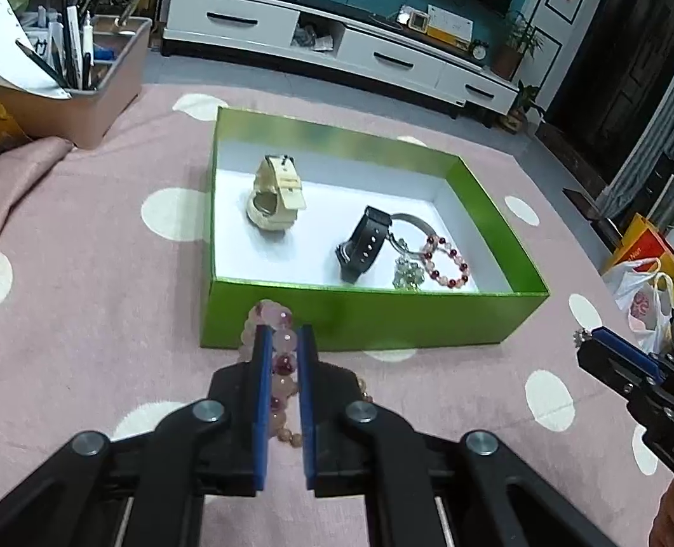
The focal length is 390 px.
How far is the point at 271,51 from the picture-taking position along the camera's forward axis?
160.4 cm

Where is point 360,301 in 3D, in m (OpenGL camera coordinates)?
(0.014, -0.017, -0.235)

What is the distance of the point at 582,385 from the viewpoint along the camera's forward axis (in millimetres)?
356

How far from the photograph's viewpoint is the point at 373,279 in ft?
1.14

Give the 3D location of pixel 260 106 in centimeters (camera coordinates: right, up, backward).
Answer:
(-9.9, 22.6, -48.6)

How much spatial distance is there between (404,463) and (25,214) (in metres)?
0.33

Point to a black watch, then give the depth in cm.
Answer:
(362, 243), 29.6 cm

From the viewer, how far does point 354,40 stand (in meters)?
1.65

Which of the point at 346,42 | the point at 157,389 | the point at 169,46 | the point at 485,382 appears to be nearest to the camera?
the point at 157,389

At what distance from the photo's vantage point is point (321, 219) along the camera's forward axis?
0.38 meters

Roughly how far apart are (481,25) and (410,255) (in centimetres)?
233.7

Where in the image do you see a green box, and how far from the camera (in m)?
(371, 323), 0.261 m

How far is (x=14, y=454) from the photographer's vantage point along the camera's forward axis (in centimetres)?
14.7

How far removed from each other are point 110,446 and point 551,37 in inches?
119.62

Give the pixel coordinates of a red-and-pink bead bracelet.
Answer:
(444,259)

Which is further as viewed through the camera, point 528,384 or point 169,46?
point 169,46

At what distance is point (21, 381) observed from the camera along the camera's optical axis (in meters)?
0.17

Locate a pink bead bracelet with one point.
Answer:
(279, 342)

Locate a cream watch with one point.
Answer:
(276, 199)

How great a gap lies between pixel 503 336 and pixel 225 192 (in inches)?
11.63

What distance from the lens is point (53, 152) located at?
28.1 centimetres

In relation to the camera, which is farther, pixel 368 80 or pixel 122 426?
pixel 368 80
